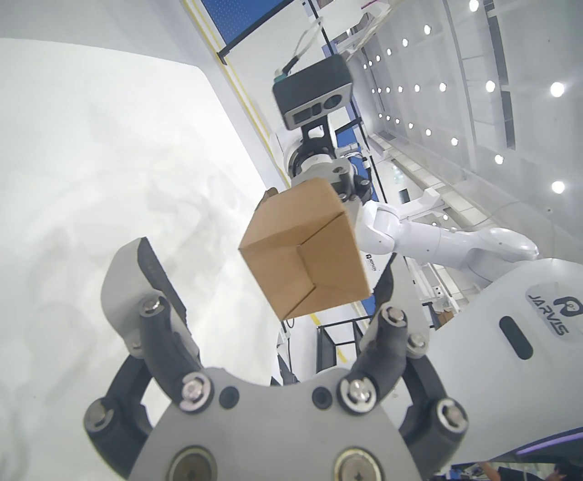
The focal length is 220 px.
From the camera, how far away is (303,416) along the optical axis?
53 millimetres

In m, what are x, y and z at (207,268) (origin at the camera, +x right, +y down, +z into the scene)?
(-0.118, 0.040, 0.358)

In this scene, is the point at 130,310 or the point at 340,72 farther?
the point at 340,72

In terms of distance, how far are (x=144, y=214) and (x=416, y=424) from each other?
0.33 m

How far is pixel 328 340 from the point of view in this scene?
7.397ft

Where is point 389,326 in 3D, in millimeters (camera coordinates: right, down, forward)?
(41, 30, 79)

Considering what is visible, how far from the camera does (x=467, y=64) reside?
3474 millimetres

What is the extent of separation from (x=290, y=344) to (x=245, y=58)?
3092 mm

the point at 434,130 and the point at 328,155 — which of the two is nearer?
the point at 328,155

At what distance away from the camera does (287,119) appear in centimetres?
19.7

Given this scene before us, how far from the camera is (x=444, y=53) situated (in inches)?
148.68

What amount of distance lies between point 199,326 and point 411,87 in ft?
22.93

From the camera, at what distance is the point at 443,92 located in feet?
13.94

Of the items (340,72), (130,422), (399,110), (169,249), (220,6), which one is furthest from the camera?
(399,110)

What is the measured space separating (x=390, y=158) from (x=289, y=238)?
7035mm

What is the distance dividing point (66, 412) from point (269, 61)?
10.374 feet

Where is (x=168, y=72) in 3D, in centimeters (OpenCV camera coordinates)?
(-22.4, -35.0, 42.3)

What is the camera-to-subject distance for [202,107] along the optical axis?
50.2 centimetres

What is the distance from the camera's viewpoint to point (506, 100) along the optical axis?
3138mm

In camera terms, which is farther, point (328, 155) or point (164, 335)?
point (328, 155)

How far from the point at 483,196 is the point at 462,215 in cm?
53.7

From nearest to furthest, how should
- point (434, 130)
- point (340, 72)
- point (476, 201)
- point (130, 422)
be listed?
point (130, 422) < point (340, 72) < point (476, 201) < point (434, 130)

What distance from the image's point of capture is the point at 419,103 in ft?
16.66
